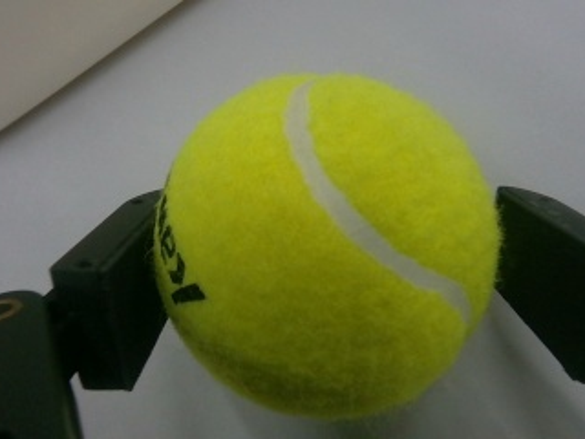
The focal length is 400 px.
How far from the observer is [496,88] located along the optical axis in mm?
131

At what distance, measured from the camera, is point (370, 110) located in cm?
6.2

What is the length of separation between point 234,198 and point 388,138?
0.082ft

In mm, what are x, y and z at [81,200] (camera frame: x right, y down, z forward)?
(-74, -7, 143)

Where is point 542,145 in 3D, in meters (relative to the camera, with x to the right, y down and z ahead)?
(0.078, -0.023, 0.120)

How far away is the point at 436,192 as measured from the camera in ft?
0.194

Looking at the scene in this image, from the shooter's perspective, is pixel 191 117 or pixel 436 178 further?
pixel 191 117

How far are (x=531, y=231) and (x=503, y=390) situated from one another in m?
0.044

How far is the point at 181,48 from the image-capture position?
0.534ft

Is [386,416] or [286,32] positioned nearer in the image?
[386,416]

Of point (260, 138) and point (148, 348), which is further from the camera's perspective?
point (148, 348)

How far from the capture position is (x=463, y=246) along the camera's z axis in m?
0.061

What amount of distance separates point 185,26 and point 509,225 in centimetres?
14.8

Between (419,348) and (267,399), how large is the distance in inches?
1.01

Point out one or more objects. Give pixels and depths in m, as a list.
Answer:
- bright yellow-green tennis ball (324, 247): 0.061 m

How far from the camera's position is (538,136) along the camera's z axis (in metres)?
0.121

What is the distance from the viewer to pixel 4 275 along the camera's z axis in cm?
13.7

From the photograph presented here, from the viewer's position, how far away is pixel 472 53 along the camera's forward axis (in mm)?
138
